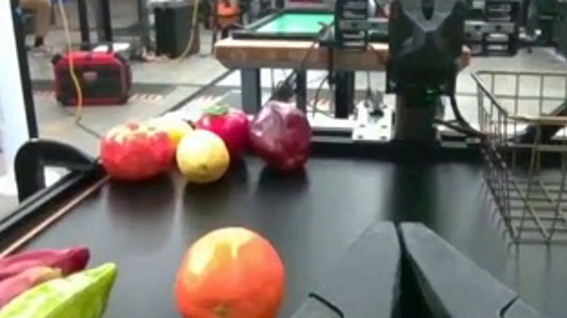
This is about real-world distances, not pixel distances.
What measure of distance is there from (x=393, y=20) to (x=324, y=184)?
0.20 m

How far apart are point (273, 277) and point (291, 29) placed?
177.7 cm

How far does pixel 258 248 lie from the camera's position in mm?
389

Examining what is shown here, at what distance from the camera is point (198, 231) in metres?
0.56

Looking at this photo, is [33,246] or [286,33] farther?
[286,33]

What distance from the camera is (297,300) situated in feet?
1.46

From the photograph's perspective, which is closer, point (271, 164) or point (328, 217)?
point (328, 217)

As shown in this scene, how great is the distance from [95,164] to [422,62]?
15.64 inches

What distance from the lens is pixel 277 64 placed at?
1869 millimetres

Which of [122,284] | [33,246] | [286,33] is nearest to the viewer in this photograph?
[122,284]

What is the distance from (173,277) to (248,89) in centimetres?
153.5

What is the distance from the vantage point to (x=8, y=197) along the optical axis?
305.0 centimetres

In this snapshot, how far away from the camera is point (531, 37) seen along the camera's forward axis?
190.1 cm

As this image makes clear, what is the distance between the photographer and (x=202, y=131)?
27.55 inches

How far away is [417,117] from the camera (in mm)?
744

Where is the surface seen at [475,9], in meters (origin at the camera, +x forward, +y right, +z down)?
(0.574, 0.193, -0.150)

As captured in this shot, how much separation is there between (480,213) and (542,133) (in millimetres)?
211

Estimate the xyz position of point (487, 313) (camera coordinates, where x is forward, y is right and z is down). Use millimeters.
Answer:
(68, 24, 18)

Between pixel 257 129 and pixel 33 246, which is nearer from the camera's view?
pixel 33 246

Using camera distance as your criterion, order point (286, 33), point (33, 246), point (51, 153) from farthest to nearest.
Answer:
1. point (286, 33)
2. point (51, 153)
3. point (33, 246)

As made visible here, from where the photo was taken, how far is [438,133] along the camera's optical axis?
76.8 centimetres

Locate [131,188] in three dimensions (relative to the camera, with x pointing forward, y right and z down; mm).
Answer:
(674, -165, 32)

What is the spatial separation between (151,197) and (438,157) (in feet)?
1.16
